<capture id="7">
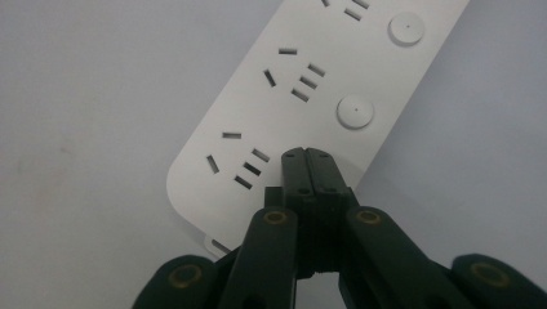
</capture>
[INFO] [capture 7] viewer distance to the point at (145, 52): 5.8 inches.
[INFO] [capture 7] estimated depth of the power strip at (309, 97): 4.5 inches.
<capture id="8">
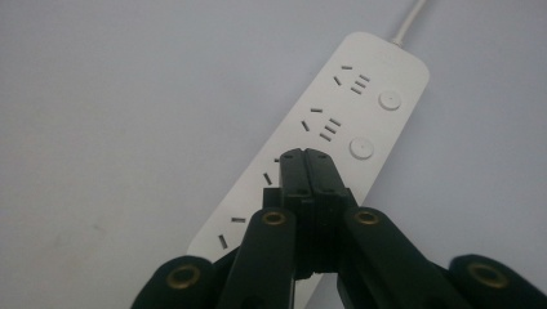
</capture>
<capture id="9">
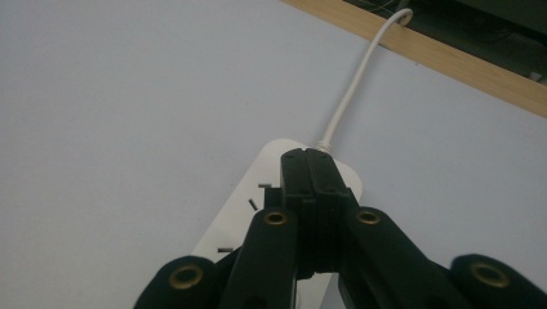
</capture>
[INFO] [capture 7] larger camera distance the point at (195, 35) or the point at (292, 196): The point at (195, 35).
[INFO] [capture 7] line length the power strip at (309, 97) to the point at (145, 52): 3.7 inches.
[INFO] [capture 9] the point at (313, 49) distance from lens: 11.5 inches.
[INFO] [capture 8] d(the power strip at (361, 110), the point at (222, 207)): 4.2 inches.
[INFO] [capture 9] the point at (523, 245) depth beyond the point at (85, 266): 1.6 inches.
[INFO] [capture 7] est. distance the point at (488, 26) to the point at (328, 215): 6.1 inches.
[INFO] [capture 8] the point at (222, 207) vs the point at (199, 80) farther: The point at (199, 80).
